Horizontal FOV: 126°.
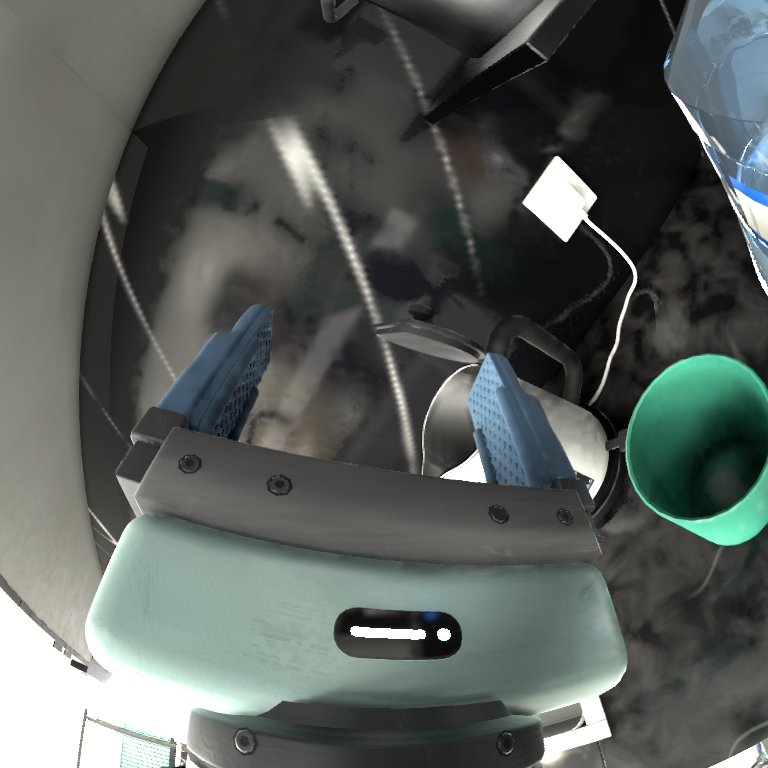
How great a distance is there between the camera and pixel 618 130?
1.020 feet

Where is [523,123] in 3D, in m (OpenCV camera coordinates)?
(0.168, -0.314, 0.315)

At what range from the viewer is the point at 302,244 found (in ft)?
1.256

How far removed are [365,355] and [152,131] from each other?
41.5 centimetres

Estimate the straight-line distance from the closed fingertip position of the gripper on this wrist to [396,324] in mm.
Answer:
140

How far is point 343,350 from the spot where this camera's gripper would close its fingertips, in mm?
317

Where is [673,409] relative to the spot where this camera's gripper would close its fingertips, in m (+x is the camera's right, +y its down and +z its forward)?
(0.212, 0.031, 0.038)

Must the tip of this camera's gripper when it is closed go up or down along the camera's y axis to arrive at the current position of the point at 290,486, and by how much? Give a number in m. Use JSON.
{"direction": "down", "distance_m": 0.031}

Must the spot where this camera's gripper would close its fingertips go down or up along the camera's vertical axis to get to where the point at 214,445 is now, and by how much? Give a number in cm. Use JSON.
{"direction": "down", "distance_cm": 2.5}

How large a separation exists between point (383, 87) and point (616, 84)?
32.7cm

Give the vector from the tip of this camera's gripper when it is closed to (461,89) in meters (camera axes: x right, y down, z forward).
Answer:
(0.061, -0.207, 0.038)

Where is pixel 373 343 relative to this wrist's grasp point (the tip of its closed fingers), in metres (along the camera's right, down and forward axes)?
(-0.011, -0.041, 0.310)

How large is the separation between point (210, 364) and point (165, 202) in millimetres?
382

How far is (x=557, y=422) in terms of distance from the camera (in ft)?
1.050

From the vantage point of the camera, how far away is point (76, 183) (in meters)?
0.230

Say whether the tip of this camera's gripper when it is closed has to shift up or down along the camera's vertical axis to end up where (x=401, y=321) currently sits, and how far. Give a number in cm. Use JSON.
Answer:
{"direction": "up", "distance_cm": 3.8}

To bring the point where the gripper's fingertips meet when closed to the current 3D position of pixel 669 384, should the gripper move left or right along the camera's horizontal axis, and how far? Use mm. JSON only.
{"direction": "right", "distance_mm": 190}

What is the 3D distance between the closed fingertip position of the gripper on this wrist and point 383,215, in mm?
287

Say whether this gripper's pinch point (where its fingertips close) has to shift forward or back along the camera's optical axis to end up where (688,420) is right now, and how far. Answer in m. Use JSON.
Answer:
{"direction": "forward", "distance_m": 0.048}

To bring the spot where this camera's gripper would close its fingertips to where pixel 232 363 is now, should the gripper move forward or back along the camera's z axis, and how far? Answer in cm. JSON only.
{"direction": "back", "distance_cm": 5.2}
